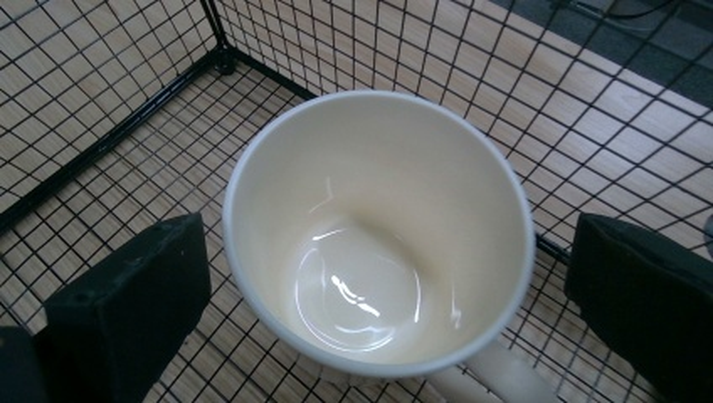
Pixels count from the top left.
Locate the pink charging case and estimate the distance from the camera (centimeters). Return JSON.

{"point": null, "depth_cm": null}

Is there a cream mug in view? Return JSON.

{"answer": true}

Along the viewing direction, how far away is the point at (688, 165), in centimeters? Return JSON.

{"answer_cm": 21.5}

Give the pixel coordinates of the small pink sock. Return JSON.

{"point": null}

